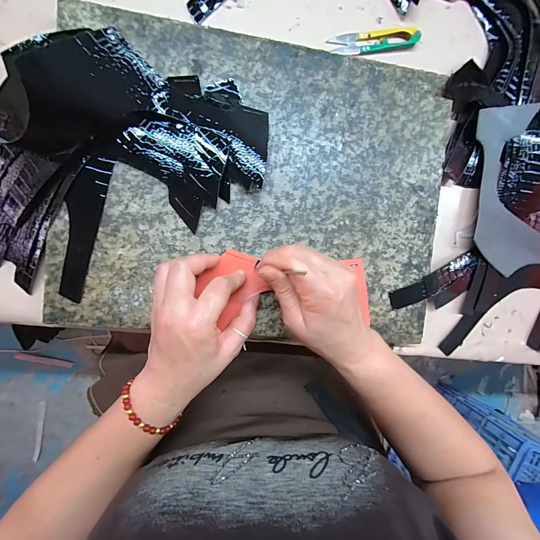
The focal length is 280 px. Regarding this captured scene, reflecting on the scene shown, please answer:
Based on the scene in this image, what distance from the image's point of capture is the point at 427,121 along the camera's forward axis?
303mm

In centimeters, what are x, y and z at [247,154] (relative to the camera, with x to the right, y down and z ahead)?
(-2.1, -11.0, 26.4)

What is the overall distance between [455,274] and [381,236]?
0.350 ft

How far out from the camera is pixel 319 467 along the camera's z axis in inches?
8.53

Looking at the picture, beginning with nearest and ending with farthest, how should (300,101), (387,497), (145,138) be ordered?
(387,497) → (145,138) → (300,101)

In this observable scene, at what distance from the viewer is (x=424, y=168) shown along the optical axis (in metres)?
0.306

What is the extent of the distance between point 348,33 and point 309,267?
281mm

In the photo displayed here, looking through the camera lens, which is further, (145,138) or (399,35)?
(399,35)

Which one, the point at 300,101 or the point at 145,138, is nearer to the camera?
the point at 145,138

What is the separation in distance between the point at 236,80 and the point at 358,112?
12.9 cm

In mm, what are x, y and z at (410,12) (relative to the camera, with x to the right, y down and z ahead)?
(158, -289, 311)

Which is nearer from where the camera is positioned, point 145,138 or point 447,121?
point 145,138

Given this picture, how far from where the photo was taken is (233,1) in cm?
28.8

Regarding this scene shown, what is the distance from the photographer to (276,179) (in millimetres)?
286

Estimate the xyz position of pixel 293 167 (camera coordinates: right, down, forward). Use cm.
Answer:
(2.4, -10.6, 28.7)

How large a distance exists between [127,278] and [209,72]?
8.55 inches

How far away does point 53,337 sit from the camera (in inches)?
35.01

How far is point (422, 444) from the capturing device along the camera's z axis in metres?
0.267

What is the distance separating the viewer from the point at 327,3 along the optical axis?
303 millimetres

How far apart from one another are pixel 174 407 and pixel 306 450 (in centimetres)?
12.0

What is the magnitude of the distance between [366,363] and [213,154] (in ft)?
0.783

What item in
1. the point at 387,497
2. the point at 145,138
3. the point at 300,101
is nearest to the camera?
the point at 387,497

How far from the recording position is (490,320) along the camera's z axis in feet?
1.157
